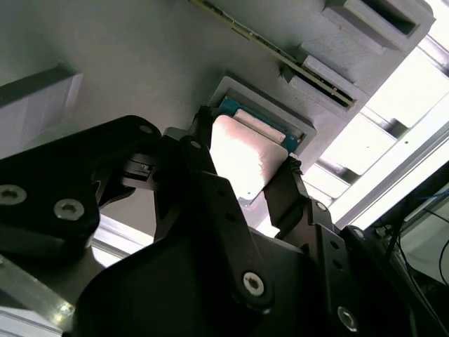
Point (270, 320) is 4.7 inches above the table.
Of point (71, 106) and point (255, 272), point (255, 272) is higher.
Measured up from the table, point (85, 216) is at 4.2 inches.
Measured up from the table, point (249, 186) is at 1.1 inches.
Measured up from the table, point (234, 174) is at 1.1 inches.
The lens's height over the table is 6.1 inches.
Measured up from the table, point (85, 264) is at 4.4 inches.
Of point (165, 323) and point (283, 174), point (165, 323) is higher.
